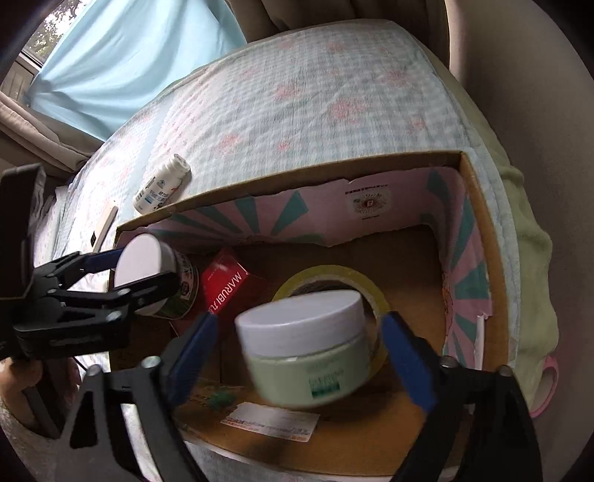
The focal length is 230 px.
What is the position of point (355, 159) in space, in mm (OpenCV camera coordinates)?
(30, -49, 110)

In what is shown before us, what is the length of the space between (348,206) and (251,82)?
36.0 centimetres

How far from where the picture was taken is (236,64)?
0.370 m

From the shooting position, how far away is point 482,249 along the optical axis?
3.25 inches

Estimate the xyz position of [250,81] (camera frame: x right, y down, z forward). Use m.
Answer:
(-0.088, -0.322, 0.330)

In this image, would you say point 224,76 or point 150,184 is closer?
point 150,184

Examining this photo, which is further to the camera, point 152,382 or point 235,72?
point 235,72

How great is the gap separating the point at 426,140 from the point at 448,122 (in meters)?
0.046

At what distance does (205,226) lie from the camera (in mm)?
184

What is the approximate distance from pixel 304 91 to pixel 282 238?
0.236m

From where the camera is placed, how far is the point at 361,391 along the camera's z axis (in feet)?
0.513

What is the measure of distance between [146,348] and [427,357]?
0.271 m

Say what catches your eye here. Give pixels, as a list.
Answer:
- pale green cream jar [308,352]

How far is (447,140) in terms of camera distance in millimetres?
187

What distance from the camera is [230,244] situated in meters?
0.223

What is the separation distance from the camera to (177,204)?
155 millimetres

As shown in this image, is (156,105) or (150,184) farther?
(156,105)

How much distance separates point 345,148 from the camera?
22.7 cm
